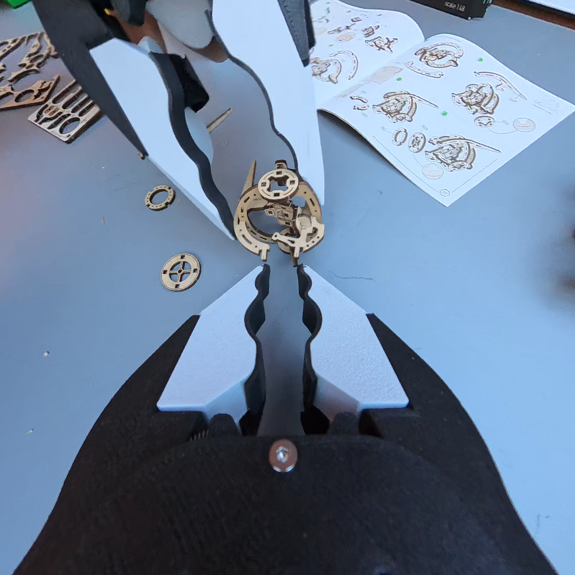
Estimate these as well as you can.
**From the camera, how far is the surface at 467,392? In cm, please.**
about 12.8 centimeters

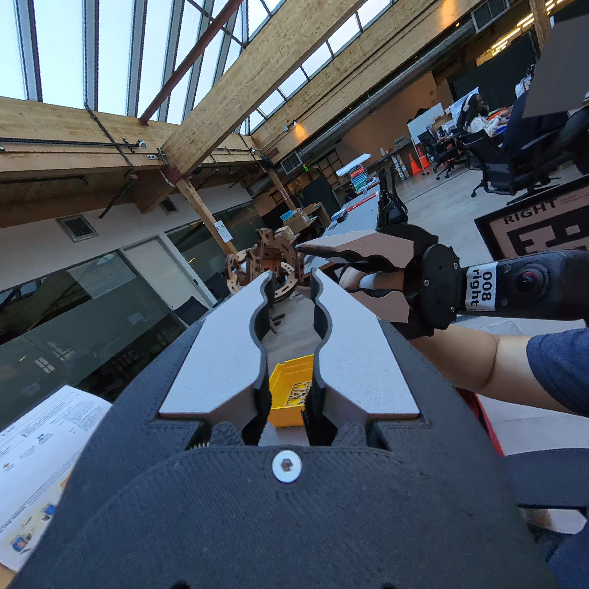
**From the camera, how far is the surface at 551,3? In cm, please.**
about 483.9 centimeters

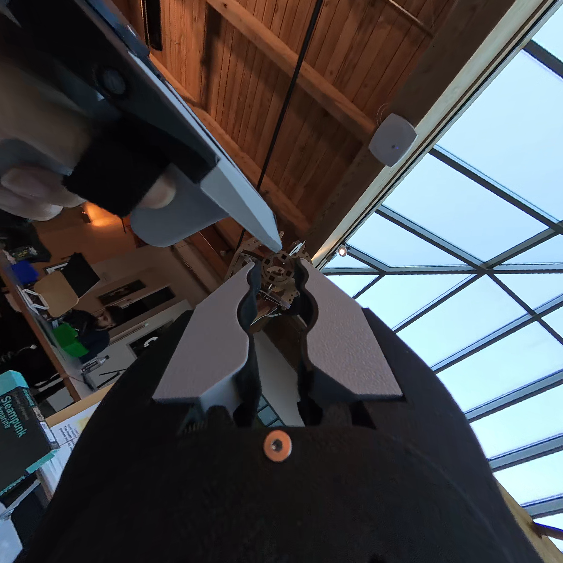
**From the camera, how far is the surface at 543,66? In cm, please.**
about 181.3 centimeters

